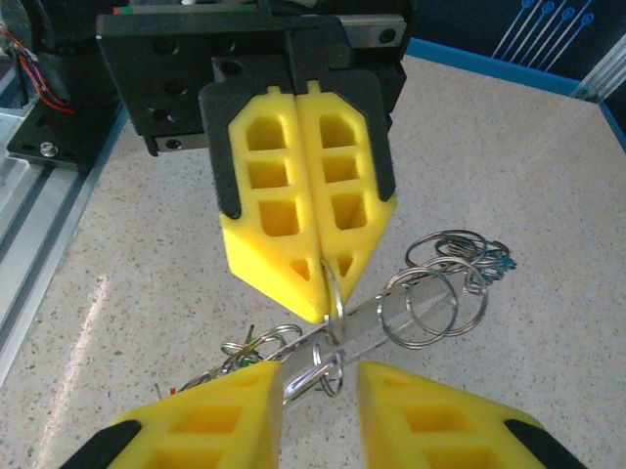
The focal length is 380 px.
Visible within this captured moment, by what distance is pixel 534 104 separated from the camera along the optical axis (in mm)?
614

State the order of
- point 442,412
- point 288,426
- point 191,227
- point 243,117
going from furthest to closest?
1. point 191,227
2. point 288,426
3. point 243,117
4. point 442,412

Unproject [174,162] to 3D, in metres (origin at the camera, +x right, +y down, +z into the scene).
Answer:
(-0.141, -0.076, 0.385)

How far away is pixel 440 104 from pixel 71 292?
0.509 metres

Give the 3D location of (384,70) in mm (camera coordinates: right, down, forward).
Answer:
(27, -64, 145)

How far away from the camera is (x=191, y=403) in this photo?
7.0cm

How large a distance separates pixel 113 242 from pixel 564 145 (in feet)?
2.028

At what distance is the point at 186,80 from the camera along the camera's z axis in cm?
11.8

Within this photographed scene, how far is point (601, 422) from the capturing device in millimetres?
340

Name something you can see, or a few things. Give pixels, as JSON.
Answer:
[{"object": "clear tag", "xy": [378, 322]}]

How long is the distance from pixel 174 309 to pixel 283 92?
244 mm

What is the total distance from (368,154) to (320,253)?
0.105 feet

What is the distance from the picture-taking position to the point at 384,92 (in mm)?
149

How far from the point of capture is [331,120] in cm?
11.1

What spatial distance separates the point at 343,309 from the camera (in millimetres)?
104

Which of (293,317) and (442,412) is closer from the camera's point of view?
(442,412)

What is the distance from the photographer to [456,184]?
1.530ft

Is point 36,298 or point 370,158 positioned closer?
point 370,158
